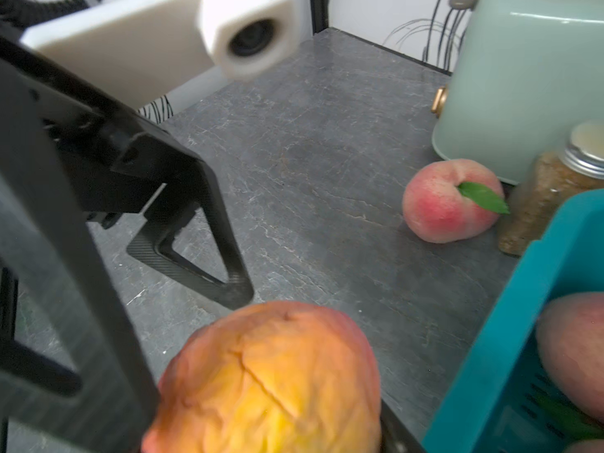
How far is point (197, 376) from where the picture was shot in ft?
0.222

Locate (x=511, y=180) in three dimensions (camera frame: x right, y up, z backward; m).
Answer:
(0.211, 0.045, -0.315)

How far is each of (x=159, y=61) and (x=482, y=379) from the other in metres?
0.201

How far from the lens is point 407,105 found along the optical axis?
0.439 meters

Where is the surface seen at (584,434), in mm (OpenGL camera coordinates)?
(184, -127, -214)

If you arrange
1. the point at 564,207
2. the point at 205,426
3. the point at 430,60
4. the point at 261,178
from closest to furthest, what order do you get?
the point at 205,426 < the point at 564,207 < the point at 261,178 < the point at 430,60

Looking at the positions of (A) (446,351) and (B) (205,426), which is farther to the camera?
(A) (446,351)

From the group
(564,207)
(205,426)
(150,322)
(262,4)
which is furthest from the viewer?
(150,322)

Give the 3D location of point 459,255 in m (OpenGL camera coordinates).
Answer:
(0.155, -0.027, -0.303)

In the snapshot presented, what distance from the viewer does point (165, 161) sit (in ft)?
0.419

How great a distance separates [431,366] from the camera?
253 mm

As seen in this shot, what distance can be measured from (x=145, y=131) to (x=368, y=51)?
550 mm

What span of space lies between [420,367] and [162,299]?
27.3 cm

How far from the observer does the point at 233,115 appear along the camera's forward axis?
494 millimetres

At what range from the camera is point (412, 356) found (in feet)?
0.846

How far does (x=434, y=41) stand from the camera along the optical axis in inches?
19.76

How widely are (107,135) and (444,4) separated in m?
0.557

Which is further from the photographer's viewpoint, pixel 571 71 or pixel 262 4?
pixel 571 71

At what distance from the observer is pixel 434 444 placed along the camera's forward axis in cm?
14.1

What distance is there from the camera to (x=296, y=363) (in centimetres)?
6.9

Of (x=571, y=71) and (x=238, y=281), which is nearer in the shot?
(x=238, y=281)

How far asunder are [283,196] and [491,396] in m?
0.279

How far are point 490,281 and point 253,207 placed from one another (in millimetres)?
264
